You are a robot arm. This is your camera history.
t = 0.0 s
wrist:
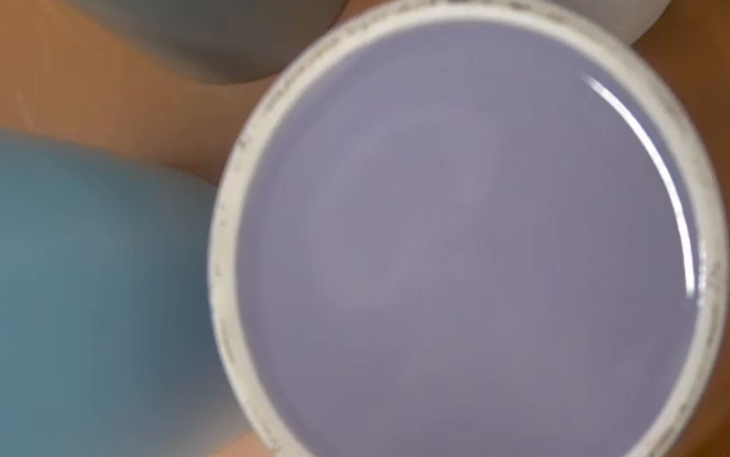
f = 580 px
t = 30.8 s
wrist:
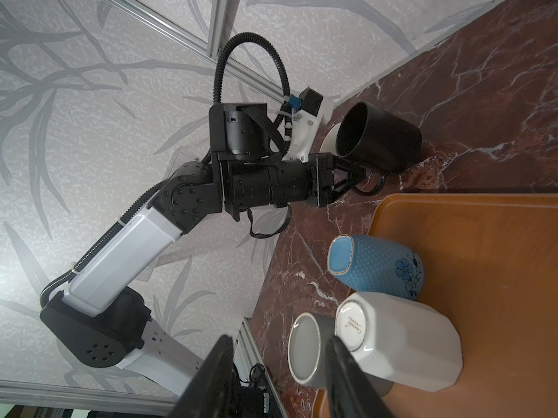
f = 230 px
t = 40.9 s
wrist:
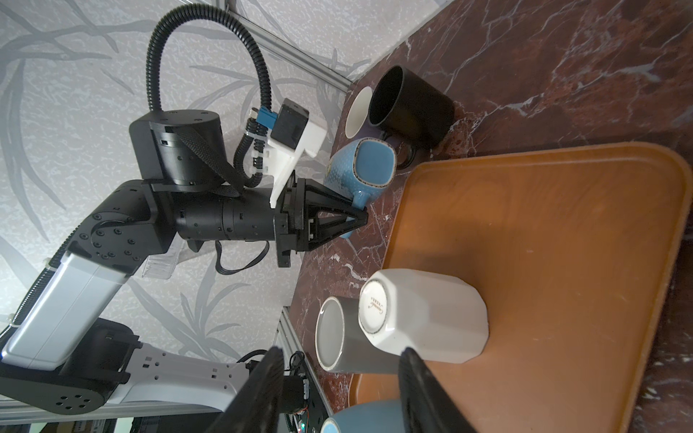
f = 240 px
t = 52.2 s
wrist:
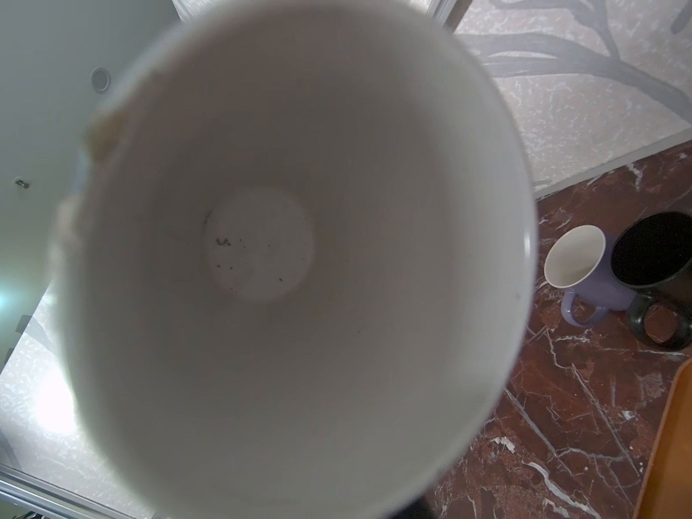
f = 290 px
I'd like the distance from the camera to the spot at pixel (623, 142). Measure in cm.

50.6 cm

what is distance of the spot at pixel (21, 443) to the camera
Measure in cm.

62.4 cm

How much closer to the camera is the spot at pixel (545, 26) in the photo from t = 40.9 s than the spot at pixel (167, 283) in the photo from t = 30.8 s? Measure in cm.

47.8 cm

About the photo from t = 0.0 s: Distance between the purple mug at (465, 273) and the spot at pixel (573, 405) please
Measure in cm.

2.4 cm

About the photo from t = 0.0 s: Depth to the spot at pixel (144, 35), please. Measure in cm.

15.4 cm

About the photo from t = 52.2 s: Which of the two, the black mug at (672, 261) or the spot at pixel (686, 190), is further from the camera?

the spot at pixel (686, 190)

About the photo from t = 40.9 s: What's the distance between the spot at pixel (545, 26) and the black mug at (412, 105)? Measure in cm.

15.0 cm

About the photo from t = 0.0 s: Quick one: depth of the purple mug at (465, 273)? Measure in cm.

8.3 cm

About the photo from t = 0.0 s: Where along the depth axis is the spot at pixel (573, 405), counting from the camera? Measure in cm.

7.9 cm

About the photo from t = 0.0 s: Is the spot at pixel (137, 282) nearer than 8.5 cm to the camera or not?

nope

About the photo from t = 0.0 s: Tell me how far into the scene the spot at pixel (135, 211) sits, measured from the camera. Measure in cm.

12.5 cm

